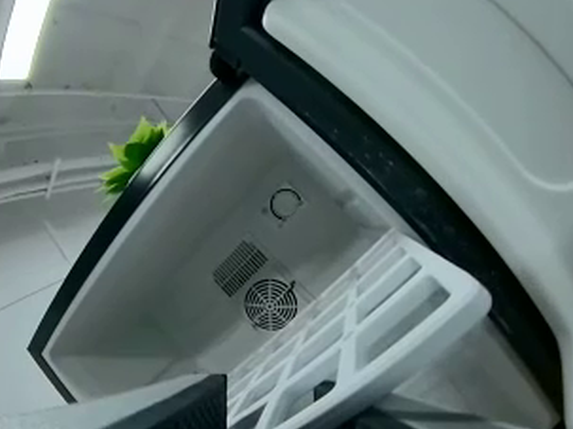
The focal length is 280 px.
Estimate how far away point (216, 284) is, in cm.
44.4
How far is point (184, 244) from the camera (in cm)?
37.1
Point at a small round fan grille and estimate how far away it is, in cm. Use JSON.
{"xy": [271, 307], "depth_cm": 43.0}
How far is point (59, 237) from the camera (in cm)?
218.2
